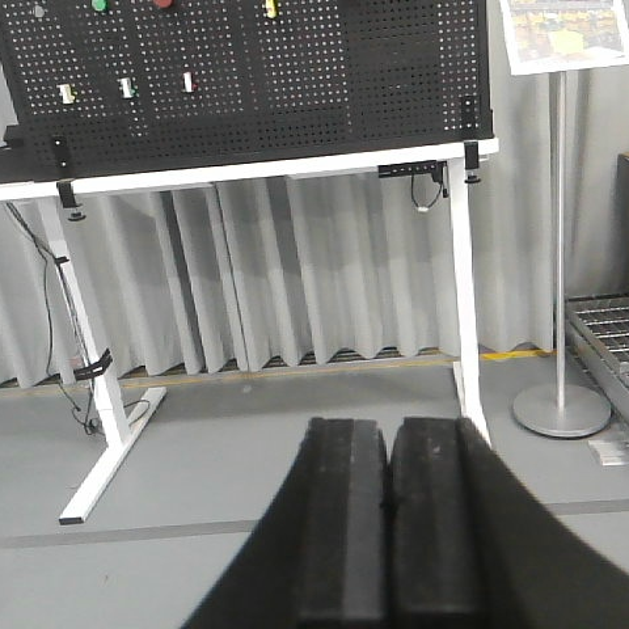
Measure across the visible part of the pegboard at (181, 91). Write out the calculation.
Actual size ≈ 98.6 cm
Edges: (9, 91), (489, 91)
Size in the image = 489 - 9 = 480 px
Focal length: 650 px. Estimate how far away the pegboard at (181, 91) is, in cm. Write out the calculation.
Distance from the camera = focal length × actual size / size in the image = 650 × 98.6 / 480 = 133.5 cm
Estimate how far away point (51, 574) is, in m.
1.46
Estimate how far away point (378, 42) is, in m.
1.32
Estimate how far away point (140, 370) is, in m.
2.36
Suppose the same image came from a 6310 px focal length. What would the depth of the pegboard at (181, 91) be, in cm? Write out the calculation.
Distance from the camera = focal length × actual size / size in the image = 6310 × 98.6 / 480 = 1296.2 cm
